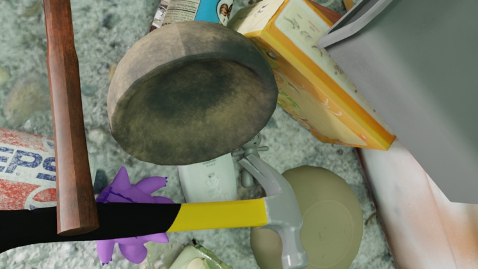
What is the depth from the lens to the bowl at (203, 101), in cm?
57.9
